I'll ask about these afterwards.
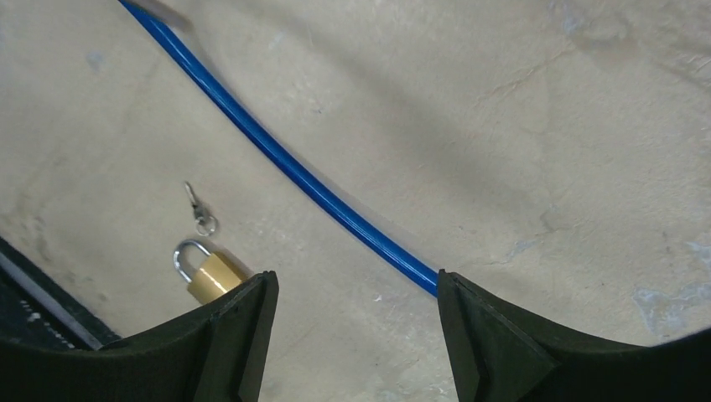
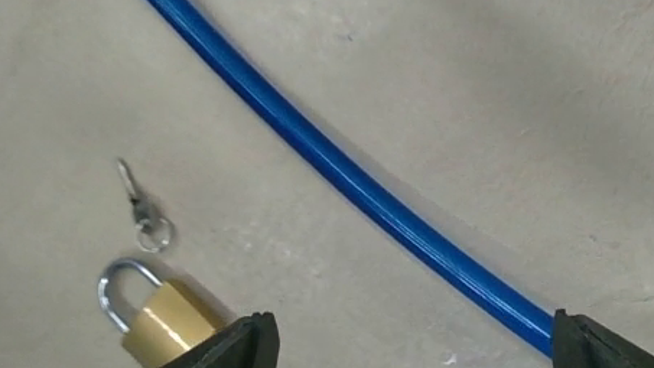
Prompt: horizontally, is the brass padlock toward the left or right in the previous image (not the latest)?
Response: left

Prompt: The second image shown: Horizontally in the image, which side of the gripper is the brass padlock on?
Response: left

